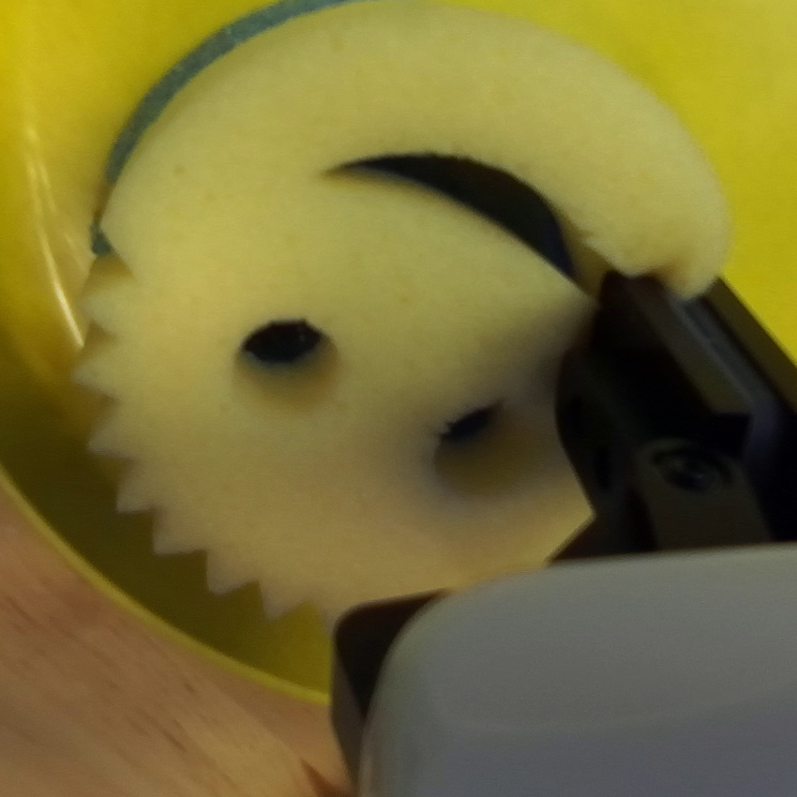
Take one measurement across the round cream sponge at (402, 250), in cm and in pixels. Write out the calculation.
True span ≈ 10.0 cm
Opposite edges: (224, 590), (523, 23)
Span in pixels = sqrt((523 - 224)^2 + (590 - 23)^2) = 641 px
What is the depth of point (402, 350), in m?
0.150
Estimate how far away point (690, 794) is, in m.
0.062
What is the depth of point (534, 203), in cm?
14.5
